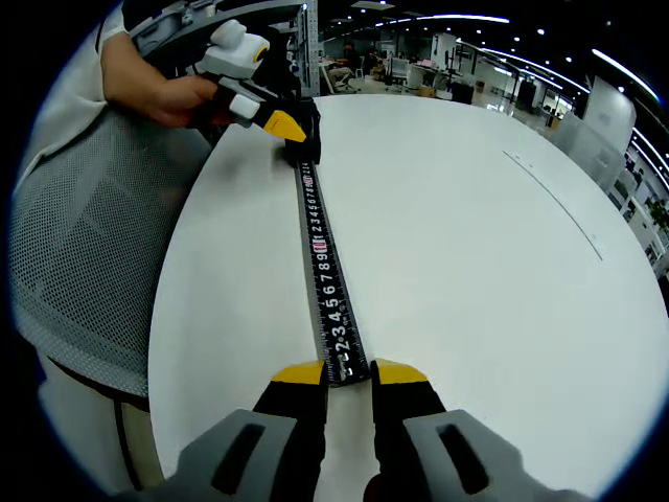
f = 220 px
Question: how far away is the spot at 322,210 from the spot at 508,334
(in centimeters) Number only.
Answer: 19.5

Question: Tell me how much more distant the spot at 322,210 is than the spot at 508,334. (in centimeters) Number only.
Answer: 6.4

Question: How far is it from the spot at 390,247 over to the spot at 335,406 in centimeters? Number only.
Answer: 13.3

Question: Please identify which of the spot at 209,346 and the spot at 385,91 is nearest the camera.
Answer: spot at 209,346

